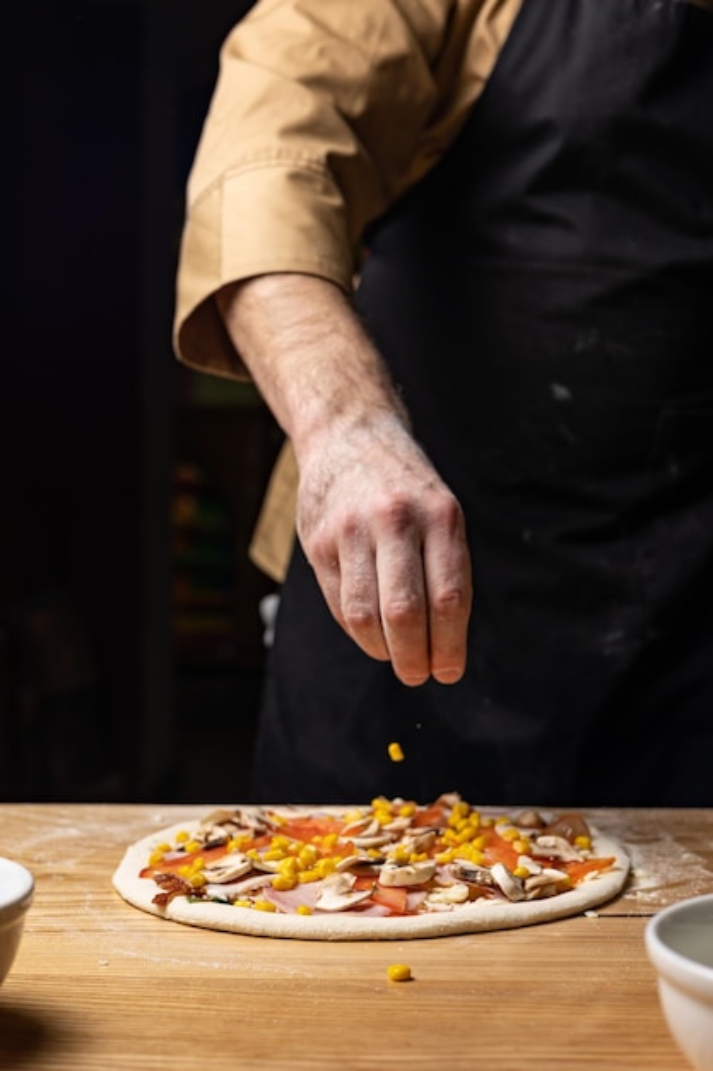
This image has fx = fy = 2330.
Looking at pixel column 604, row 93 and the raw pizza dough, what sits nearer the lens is the raw pizza dough.
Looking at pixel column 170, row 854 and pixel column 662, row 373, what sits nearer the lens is pixel column 170, row 854.
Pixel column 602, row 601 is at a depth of 1.8 m.
